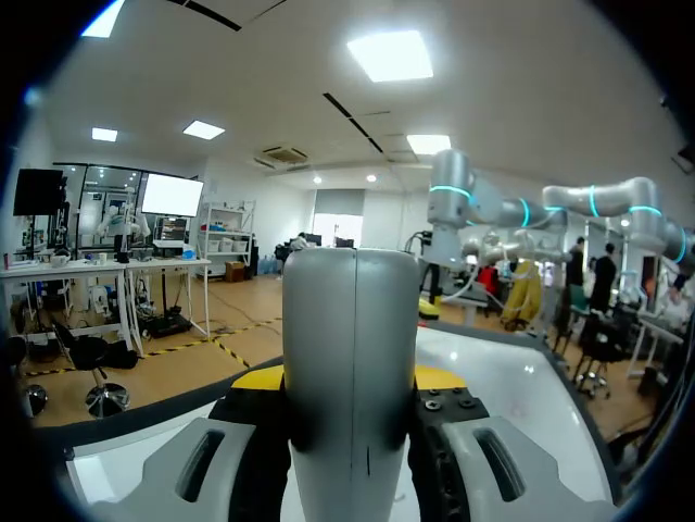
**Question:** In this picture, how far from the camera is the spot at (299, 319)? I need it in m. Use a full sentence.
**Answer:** The camera sees the spot at (299, 319) at a depth of 0.073 m.

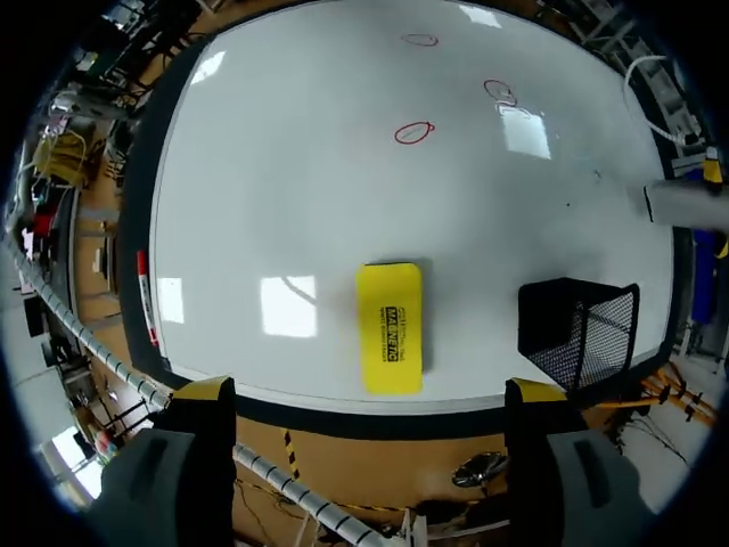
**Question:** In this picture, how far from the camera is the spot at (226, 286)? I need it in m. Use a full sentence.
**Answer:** The camera sees the spot at (226, 286) at a depth of 0.220 m.

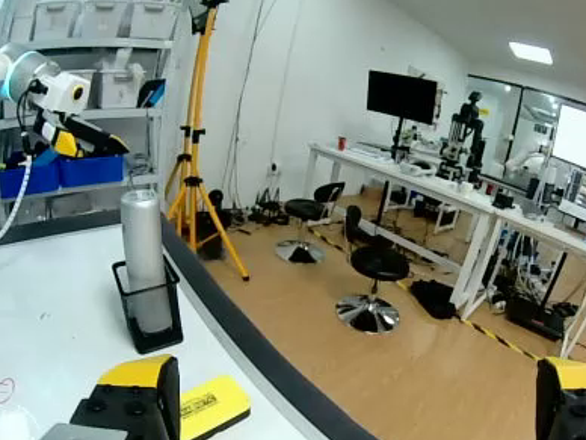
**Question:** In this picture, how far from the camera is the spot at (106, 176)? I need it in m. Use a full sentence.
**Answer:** The camera sees the spot at (106, 176) at a depth of 1.656 m.

